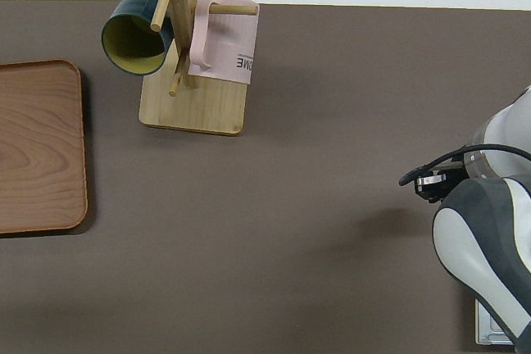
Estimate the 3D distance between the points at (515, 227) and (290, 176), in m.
0.45
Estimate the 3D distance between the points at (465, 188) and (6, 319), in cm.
66.5
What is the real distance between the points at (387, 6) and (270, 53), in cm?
20.1
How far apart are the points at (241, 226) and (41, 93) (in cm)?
37.6
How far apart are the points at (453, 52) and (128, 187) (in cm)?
55.5
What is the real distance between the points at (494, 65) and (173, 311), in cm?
63.4
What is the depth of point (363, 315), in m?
0.84
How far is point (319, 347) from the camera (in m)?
0.84
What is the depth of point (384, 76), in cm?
88.0
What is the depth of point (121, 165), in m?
0.87
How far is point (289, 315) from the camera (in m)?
0.84
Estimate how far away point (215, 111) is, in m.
0.86
